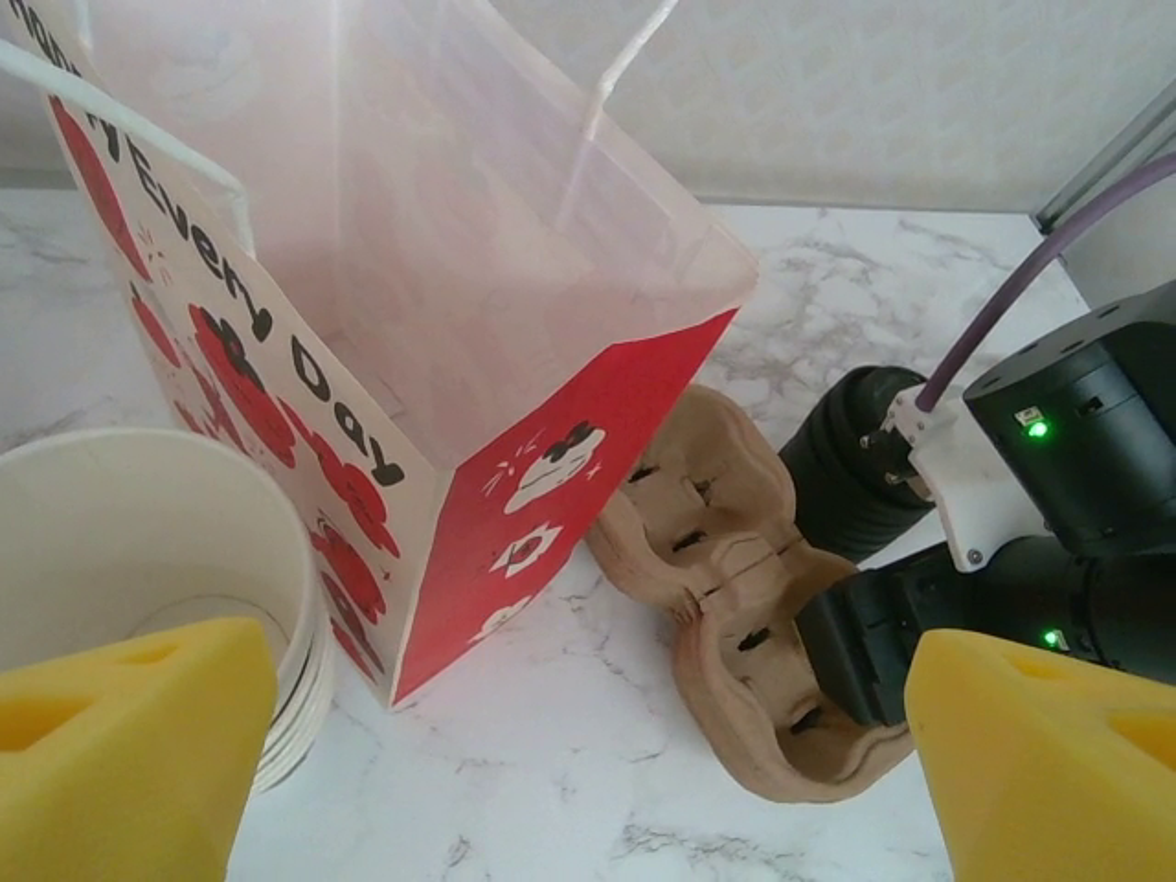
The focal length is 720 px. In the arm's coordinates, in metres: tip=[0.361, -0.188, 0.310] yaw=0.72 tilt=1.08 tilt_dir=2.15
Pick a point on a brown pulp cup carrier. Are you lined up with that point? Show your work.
Brown pulp cup carrier: at (701, 541)
Going straight down, the gripper lands at: (429, 812)
Offset right in the image ≈ 0.120 m
Offset up in the image ≈ 0.128 m
Image right, in the arm's axes = (cos(yaw), sin(yaw)) = (cos(0.72), sin(0.72)) = (0.752, 0.659)
Image up, in the arm's axes = (-sin(yaw), cos(yaw)) = (-0.659, 0.752)
Move = offset right × image right + offset up × image up = 0.120 × (0.752, 0.659) + 0.128 × (-0.659, 0.752) = (0.006, 0.175) m
New position = tip + move = (0.361, -0.188) + (0.006, 0.175) = (0.367, -0.013) m
Distance to move = √(0.006² + 0.175²) = 0.175 m
Lined up (within 0.02 m)? 0.175 ≥ 0.02, so no
